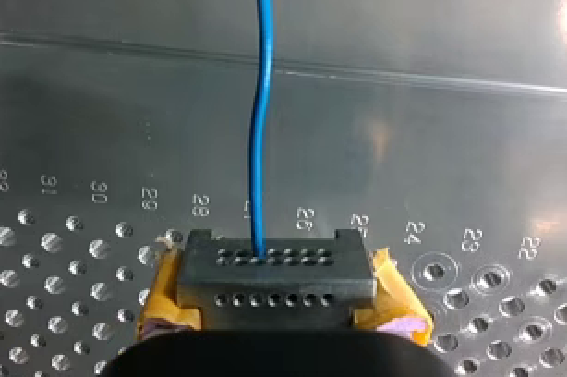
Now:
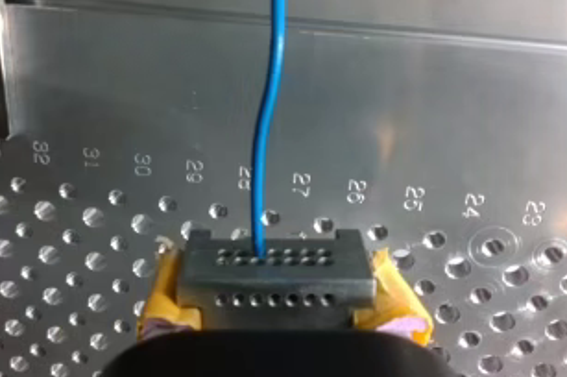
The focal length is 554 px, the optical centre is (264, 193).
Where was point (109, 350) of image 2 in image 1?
[71, 370]
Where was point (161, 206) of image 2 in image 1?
[118, 231]
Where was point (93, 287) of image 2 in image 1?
[53, 310]
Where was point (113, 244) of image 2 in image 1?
[72, 268]
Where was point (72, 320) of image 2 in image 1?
[34, 342]
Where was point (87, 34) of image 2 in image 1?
[43, 68]
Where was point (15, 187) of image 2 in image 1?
out of view
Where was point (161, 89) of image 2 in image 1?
[115, 121]
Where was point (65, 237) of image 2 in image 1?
[25, 261]
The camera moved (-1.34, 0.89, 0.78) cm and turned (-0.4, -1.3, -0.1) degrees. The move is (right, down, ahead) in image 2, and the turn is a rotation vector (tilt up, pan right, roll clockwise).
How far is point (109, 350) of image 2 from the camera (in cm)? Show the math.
Match in image 1: (71, 370)
Lens distortion: small
With the camera's turn undone = (71, 370) rotated by (0.4, 1.3, 0.1) degrees = (85, 364)
Disparity in x = 85 − 109 = -24 px
Pixels from centre = 85 − 264 = -179 px
Depth = (focal length × move right − pixels from centre × move ahead) ÷ disparity = (554 × (-1.34) − (-179) × 0.78) ÷ (-24) = (-742.36 − (-139.62)) ÷ (-24) = -602.74 ÷ (-24) = 25.1 cm
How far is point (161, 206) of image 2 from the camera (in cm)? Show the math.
Match in image 1: (118, 231)
Lens distortion: small
With the camera's turn undone = (118, 231) rotated by (0.4, 1.3, 0.1) degrees = (131, 227)
Disparity in x = 131 − 161 = -30 px
Pixels from centre = 131 − 264 = -133 px
Depth = (focal length × move right − pixels from centre × move ahead) ÷ disparity = (554 × (-1.34) − (-133) × 0.78) ÷ (-30) = (-742.36 − (-103.74)) ÷ (-30) = -638.62 ÷ (-30) = 21.3 cm
